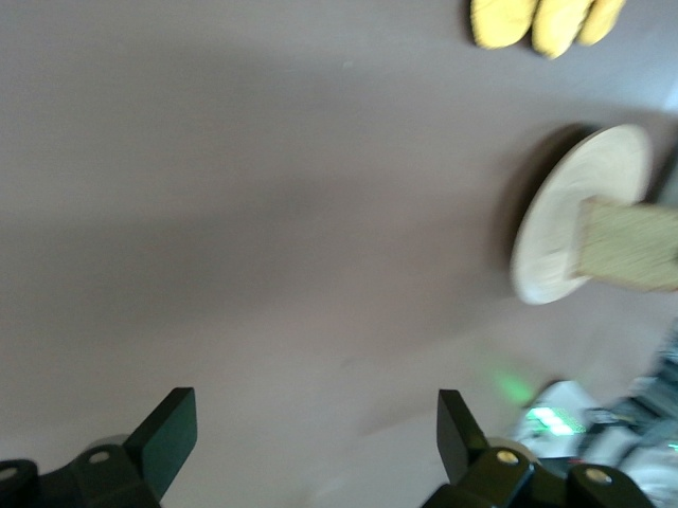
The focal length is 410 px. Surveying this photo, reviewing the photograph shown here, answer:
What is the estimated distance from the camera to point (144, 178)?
0.326 meters

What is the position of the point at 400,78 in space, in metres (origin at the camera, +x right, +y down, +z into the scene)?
(0.059, -0.181, 0.411)

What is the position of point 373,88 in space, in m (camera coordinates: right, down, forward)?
(0.030, -0.166, 0.400)

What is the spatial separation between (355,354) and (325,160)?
27.7 centimetres

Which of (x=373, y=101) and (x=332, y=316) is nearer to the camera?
(x=373, y=101)

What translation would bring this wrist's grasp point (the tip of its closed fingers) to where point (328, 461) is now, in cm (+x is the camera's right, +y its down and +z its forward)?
(-1.1, 25.9, 48.1)

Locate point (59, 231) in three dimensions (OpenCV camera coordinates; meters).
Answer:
(-0.216, -0.021, 0.311)

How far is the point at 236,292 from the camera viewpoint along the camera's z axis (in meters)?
0.419

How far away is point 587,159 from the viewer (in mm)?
620

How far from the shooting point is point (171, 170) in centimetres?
33.5

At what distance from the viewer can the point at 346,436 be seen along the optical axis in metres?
0.639

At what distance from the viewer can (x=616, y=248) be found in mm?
659

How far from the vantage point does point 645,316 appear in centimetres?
117.5

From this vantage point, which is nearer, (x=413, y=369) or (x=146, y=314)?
(x=146, y=314)

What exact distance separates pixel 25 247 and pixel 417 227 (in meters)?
0.396

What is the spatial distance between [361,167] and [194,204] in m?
0.175

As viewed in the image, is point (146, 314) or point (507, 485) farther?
point (146, 314)

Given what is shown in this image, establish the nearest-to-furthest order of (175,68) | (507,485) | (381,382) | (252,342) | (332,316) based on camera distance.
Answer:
(507,485) < (175,68) < (252,342) < (332,316) < (381,382)

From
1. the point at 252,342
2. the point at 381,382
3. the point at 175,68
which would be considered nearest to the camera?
the point at 175,68

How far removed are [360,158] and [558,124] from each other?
33.9cm

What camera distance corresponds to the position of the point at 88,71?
10.96 inches

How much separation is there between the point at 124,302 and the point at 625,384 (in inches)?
62.77

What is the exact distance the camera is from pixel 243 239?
39.7cm

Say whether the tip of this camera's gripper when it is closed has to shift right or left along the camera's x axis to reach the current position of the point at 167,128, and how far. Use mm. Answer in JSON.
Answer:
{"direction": "left", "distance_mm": 126}

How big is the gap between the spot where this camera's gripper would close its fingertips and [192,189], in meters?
0.251

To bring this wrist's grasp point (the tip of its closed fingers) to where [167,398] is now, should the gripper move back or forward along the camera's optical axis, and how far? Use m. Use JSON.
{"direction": "back", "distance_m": 0.025}

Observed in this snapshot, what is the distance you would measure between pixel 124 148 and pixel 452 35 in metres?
0.335
